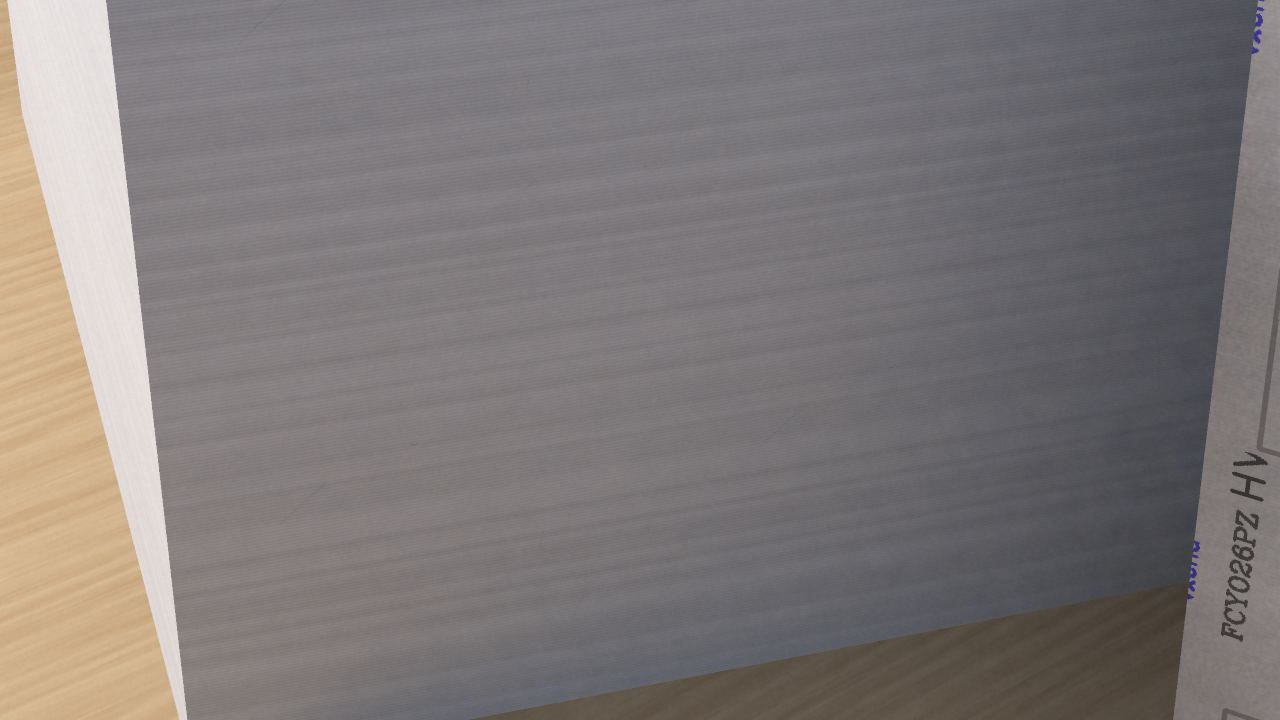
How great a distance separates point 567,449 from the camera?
43.9 centimetres

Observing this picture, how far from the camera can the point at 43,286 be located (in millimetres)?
608

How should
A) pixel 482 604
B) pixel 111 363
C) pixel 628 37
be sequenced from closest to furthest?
1. pixel 628 37
2. pixel 482 604
3. pixel 111 363

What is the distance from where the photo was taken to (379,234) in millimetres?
409

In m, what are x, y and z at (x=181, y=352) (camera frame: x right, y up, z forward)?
(-0.073, 0.001, 0.408)

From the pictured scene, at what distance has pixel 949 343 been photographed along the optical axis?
45.3 cm

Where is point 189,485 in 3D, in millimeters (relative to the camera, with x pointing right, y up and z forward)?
(-74, -21, 419)

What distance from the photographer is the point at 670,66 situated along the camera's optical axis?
0.41m

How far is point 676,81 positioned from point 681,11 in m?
0.01

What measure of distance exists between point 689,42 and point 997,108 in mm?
58

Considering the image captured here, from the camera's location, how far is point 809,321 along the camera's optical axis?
44.1 centimetres

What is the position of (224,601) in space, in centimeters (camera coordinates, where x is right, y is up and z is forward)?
(-7.0, -4.1, 43.2)

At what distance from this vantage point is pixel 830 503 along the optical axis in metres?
0.46

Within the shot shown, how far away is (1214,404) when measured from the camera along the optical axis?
1.299 feet

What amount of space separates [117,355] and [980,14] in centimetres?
16.9

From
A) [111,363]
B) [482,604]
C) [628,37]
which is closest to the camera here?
[628,37]

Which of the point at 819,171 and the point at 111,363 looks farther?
the point at 111,363

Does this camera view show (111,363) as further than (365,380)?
Yes

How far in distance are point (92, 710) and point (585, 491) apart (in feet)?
0.33

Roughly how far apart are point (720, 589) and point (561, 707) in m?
0.04

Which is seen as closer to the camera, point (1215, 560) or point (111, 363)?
point (1215, 560)

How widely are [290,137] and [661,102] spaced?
60mm

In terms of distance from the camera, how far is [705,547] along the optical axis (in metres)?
0.46
